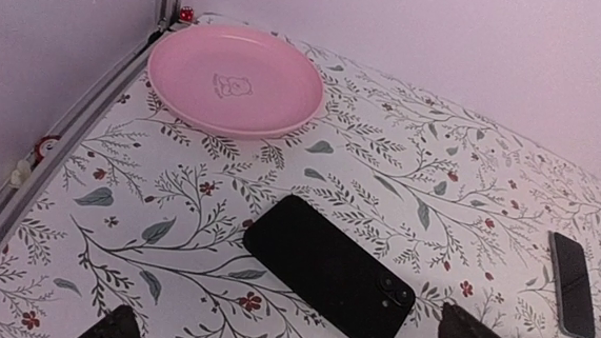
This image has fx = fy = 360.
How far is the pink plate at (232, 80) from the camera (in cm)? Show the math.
Actual size ~ 19.5 cm
Edges: (148, 64), (321, 99)
Size in the image = sqrt((321 - 148)**2 + (99 - 64)**2) = 177 px
Depth = focal length * actual size / size in the image = 360 * 19.5 / 177 = 39.7 cm
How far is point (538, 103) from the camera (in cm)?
49.3
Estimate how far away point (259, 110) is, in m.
0.385
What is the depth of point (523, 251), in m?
0.354
